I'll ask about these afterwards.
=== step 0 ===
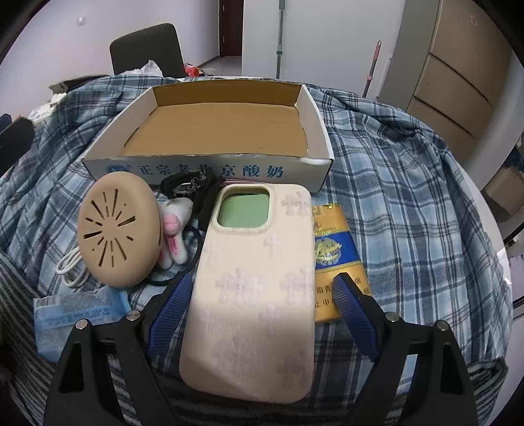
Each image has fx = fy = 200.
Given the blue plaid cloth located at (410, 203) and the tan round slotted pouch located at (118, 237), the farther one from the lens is the blue plaid cloth.
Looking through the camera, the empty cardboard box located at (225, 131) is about 0.230 m away.
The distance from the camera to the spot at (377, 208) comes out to 0.169 m.
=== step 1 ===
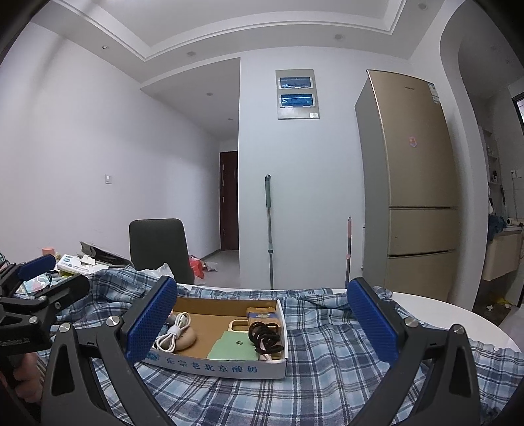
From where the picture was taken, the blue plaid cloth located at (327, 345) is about 0.257 m away.
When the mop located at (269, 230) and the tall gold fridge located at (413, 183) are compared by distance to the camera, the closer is the tall gold fridge.
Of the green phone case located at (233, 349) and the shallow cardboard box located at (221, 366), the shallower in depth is the shallow cardboard box.
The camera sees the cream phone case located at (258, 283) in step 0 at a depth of 0.109 m.
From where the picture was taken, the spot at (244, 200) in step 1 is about 1.528 m away.
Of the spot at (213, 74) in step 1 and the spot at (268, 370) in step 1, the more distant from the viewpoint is the spot at (213, 74) in step 1.
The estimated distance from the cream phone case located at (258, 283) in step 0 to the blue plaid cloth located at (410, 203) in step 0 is 0.200 m.
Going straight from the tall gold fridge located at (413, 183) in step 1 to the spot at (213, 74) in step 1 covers 2.142 m.
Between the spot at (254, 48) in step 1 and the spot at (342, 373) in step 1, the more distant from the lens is the spot at (254, 48) in step 1.
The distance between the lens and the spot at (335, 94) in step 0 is 0.302 m.
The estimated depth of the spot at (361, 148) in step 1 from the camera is 1.319 m.
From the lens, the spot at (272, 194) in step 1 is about 1.489 m away.
